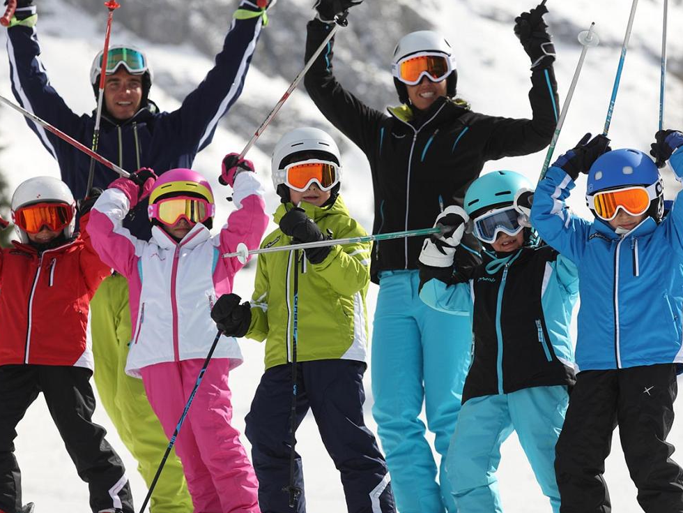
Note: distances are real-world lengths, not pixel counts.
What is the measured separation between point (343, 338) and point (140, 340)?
1045 mm

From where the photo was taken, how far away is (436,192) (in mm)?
11430

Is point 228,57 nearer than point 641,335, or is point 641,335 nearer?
point 641,335

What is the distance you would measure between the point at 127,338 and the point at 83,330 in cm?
26

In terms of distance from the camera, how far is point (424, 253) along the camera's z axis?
10.5 m

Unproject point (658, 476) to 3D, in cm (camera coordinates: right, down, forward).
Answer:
(129, 90, 912)

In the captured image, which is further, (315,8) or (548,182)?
(315,8)

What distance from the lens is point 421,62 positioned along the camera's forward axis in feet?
38.8

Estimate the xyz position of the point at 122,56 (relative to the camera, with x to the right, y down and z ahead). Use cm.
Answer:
(-123, -112, 1259)

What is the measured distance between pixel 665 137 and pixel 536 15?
1.36 m

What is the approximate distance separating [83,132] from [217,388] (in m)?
2.40

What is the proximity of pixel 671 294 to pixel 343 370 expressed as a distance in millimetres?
1737

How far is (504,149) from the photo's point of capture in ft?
37.5

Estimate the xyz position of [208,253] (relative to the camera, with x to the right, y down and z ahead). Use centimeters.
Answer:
(-67, -2, 1117)

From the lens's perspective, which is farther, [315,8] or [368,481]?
[315,8]

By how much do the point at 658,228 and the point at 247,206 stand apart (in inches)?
90.4

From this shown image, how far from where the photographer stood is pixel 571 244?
995cm

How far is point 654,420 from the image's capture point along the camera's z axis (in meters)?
9.23

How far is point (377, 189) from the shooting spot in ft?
39.0

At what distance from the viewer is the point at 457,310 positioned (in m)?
10.6

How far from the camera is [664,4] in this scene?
12101mm
